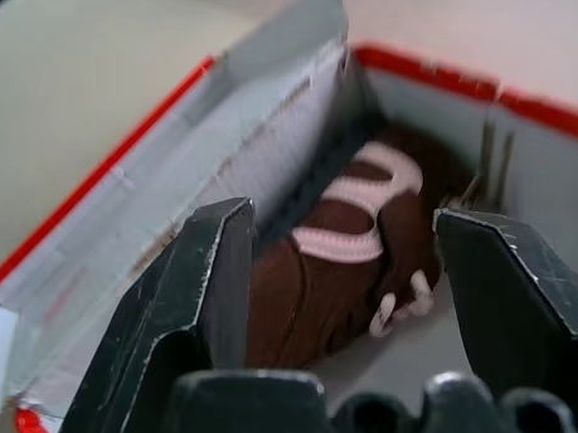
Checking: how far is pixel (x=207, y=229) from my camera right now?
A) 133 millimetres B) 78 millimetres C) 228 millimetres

B

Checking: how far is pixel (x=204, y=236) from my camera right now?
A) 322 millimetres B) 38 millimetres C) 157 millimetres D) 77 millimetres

D

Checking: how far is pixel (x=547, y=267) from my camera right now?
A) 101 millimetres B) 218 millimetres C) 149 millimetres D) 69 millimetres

D

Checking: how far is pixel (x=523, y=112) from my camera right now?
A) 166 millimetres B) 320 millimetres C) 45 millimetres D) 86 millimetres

A

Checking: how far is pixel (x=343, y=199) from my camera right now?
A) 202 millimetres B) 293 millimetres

A

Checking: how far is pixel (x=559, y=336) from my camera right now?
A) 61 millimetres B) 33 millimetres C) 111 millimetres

A

